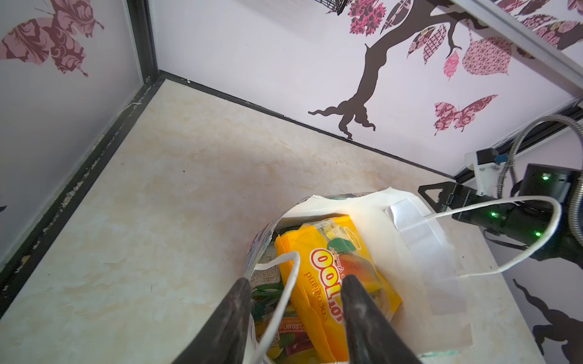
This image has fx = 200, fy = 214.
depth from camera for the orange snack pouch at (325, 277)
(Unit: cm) about 21 cm
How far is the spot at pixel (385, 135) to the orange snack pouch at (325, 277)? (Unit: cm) about 65 cm
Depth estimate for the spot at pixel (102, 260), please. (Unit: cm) about 31 cm
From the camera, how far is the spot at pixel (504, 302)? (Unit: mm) about 590 mm
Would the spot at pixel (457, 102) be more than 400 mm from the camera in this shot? yes
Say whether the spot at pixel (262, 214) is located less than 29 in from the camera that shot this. yes
